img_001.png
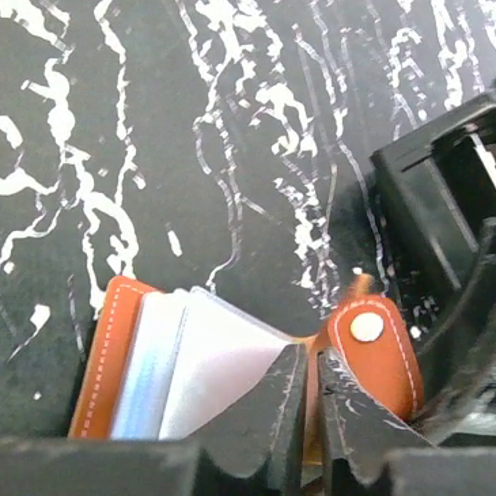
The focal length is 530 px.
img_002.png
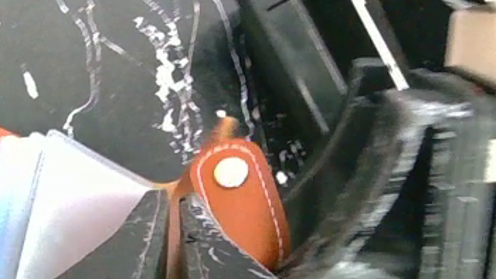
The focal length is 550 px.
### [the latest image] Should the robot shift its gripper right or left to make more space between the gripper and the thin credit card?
Right

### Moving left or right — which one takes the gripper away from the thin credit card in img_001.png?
Right

